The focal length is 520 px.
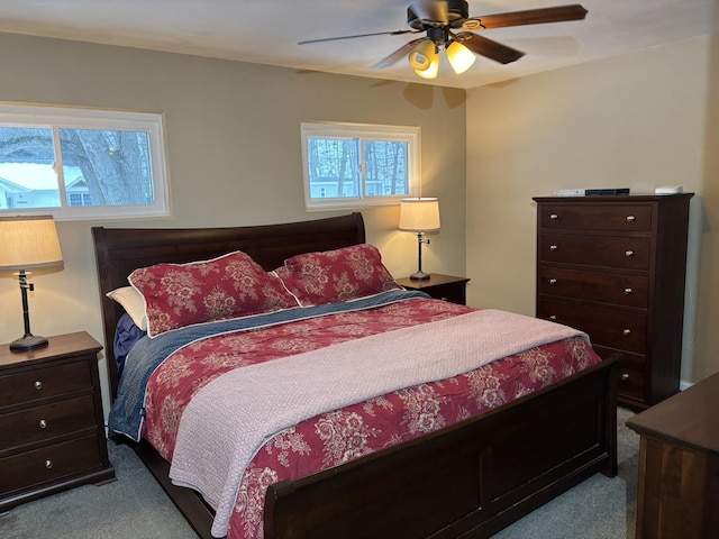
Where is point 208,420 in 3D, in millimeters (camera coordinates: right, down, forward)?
(-543, 543, 1878)

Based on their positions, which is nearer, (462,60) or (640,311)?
(462,60)

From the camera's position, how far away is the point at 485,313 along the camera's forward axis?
2.91 meters

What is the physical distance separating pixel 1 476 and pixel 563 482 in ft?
8.65

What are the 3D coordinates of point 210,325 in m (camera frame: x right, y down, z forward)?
(-0.81, 0.30, 2.84)

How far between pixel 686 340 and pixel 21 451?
3984 mm

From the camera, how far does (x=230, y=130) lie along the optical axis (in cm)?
358

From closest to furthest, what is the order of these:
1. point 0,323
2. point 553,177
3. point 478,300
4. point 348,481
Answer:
point 348,481
point 0,323
point 553,177
point 478,300

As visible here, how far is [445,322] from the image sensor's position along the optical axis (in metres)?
2.77

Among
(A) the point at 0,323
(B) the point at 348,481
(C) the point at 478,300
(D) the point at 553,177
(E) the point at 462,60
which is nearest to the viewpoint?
(B) the point at 348,481

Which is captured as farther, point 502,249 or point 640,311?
point 502,249

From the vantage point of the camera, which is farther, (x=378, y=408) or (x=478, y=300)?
(x=478, y=300)

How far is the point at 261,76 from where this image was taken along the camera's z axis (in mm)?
3668

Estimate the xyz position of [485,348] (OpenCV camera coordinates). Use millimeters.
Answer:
(562, 352, 2322)

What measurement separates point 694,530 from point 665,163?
9.35ft

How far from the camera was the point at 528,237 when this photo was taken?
4441mm

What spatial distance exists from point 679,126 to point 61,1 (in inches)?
142

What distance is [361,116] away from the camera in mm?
4191

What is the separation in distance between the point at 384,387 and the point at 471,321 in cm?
101

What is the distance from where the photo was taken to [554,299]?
375 centimetres

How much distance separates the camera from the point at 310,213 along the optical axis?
4012 millimetres

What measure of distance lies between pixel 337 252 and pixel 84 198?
64.2 inches

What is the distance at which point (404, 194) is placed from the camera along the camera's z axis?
4.59 metres
